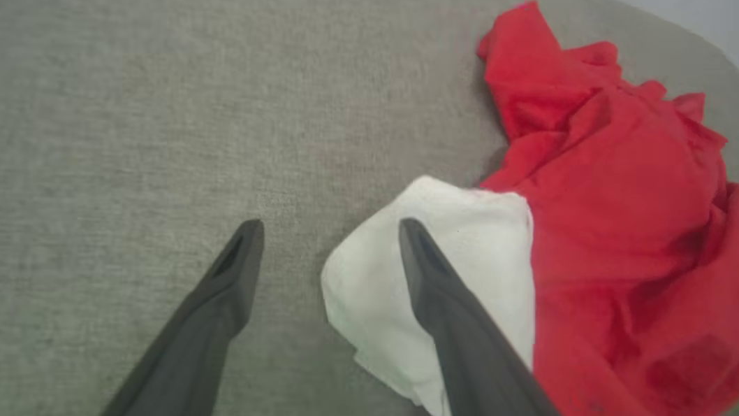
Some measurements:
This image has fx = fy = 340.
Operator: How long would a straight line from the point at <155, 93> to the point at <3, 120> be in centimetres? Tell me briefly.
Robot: Roughly 6 centimeters.
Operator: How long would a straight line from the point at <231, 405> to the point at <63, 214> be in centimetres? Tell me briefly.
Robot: Roughly 10 centimeters.
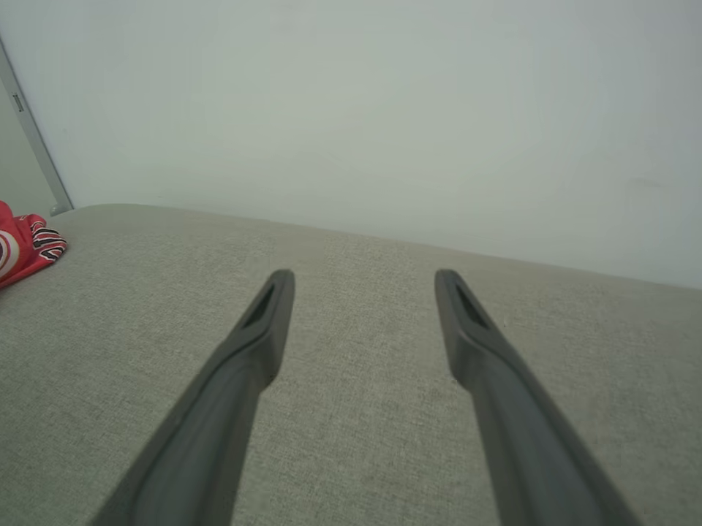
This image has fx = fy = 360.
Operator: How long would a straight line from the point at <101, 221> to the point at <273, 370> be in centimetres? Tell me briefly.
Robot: Roughly 60 centimeters.
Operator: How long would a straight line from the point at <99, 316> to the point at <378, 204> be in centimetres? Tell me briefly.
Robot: Roughly 43 centimeters.
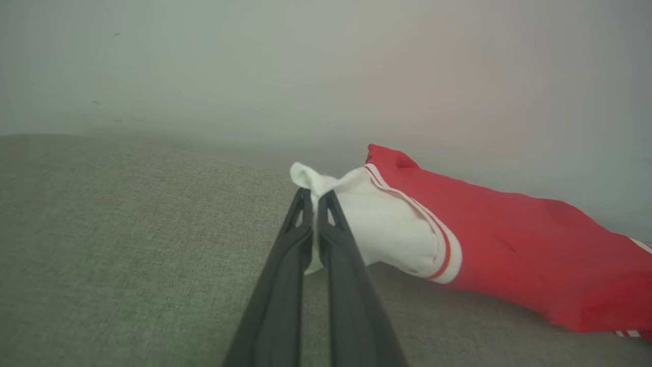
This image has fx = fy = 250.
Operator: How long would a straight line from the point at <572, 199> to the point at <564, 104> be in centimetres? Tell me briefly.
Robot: Roughly 22 centimeters.
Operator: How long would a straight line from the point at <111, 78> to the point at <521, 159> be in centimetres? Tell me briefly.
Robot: Roughly 66 centimeters.
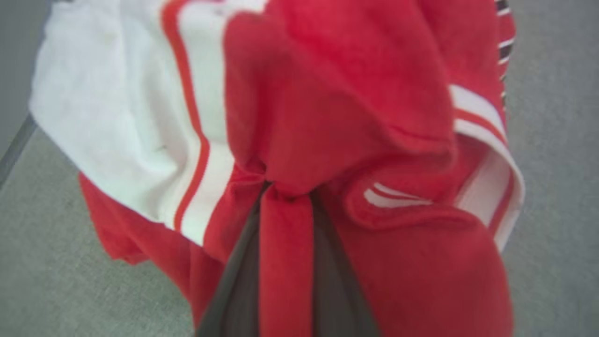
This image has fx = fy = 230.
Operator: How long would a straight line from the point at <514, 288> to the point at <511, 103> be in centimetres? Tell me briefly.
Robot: Roughly 11 centimeters.
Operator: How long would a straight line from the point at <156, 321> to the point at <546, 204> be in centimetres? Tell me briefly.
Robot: Roughly 24 centimeters.
